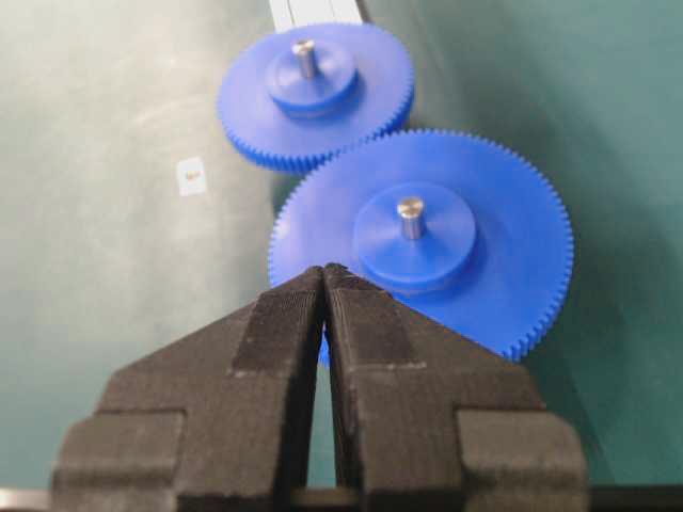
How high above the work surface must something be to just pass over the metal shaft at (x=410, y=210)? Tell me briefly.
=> It reaches 8.1 centimetres.
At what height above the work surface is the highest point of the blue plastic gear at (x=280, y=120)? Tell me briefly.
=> It reaches 6.1 centimetres.
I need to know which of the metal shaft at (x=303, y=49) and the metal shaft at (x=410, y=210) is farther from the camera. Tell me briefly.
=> My answer is the metal shaft at (x=303, y=49).
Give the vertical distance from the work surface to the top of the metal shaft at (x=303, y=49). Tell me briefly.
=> It reaches 8.2 centimetres.
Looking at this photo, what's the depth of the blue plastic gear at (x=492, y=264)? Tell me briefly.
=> It's about 32.3 centimetres away.
